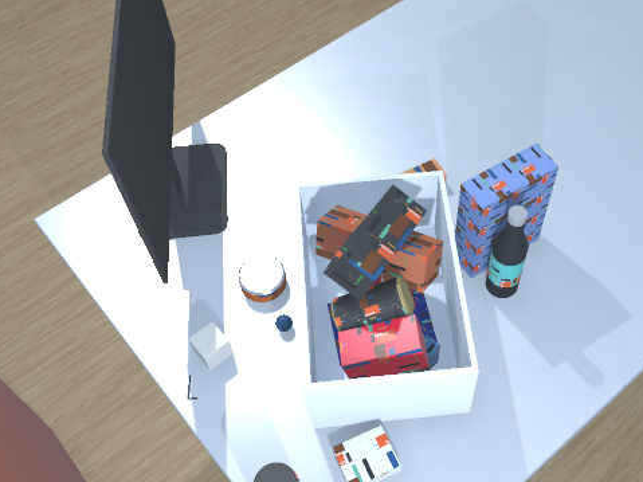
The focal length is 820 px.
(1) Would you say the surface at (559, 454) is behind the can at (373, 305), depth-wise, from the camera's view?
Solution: Yes.
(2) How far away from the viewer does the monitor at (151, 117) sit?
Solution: About 1.39m.
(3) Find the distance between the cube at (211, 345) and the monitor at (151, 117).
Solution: About 0.39m.
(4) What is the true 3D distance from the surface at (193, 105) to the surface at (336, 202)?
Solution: About 1.45m.
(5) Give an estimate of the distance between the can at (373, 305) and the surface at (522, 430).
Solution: About 0.33m.
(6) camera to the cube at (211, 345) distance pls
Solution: About 1.41m.
